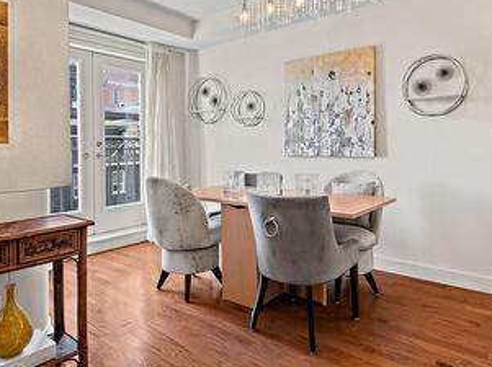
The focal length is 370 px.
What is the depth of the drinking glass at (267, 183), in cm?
287.7
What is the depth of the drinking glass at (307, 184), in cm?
278.9
